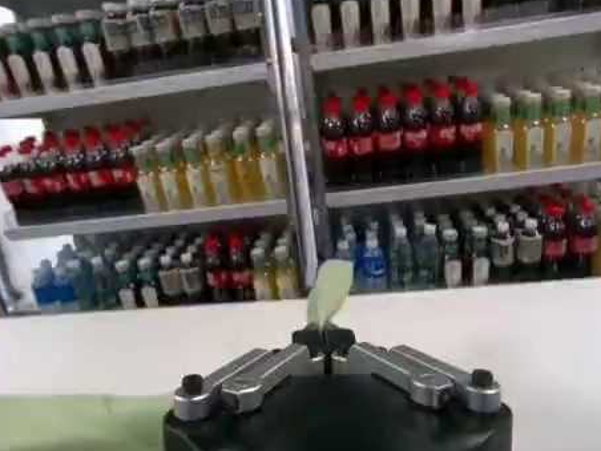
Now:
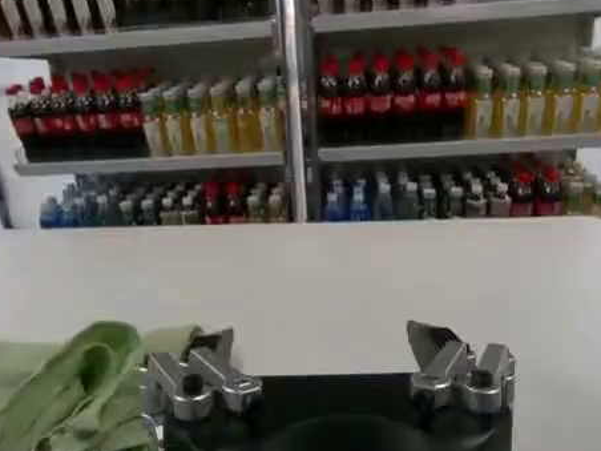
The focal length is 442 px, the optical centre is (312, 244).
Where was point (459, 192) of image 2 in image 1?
[483, 231]
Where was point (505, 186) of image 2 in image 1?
[534, 222]
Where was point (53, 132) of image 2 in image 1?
[43, 192]
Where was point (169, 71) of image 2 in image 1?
[164, 121]
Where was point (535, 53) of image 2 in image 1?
[551, 77]
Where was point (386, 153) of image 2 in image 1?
[399, 194]
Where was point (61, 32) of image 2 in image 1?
[49, 89]
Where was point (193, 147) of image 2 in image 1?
[190, 199]
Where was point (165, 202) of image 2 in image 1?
[163, 260]
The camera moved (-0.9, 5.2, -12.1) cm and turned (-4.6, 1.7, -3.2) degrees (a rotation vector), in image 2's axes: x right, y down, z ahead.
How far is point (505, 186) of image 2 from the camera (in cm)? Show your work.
Match in image 1: (534, 222)
Lens distortion: small
Corrected for the turn = (534, 222) rotated by (4.6, -1.7, 3.2) degrees = (521, 199)
Parallax in x = 521 - 505 = 16 px
Pixels from centre = 521 - 312 = 209 px
Depth = (focal length · move right - pixels from centre · move ahead) / parallax = (442 · (-0.9) - 209 · (-12.1)) / 16 = (-397.8 - (-2528.9)) / 16 = 2131.1 / 16 = 133.2 cm
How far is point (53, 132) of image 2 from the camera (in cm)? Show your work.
Match in image 1: (43, 192)
Lens distortion: small
Corrected for the turn = (43, 192) rotated by (4.6, -1.7, 3.2) degrees = (25, 138)
Parallax in x = 25 - 53 = -28 px
Pixels from centre = 25 - 312 = -287 px
Depth = (focal length · move right - pixels from centre · move ahead) / parallax = (442 · (-0.9) - (-287) · (-12.1)) / (-28) = (-397.8 - 3472.7) / (-28) = -3870.5 / (-28) = 138.2 cm
